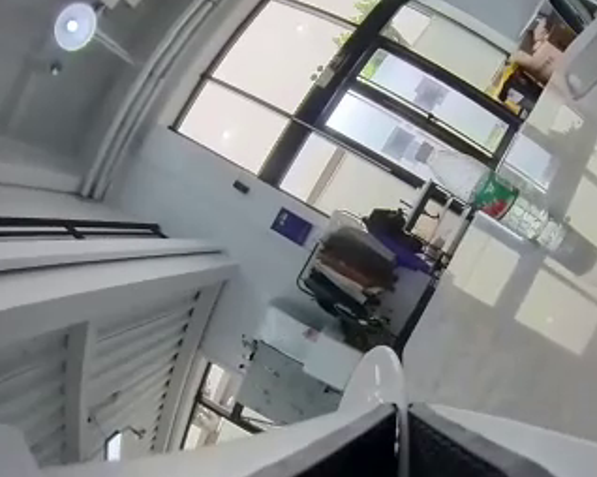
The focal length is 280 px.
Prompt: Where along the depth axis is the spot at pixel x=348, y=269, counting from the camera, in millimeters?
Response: 2891 millimeters

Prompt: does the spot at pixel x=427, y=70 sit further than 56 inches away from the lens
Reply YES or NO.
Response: YES

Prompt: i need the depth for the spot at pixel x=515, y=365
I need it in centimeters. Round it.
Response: 24 centimeters

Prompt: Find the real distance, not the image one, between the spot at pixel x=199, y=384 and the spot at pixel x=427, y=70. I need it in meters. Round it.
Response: 5.71 meters

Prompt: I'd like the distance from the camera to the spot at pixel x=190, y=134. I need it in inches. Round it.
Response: 170 inches

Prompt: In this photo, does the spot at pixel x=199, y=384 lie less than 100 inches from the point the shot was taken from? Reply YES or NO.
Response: NO

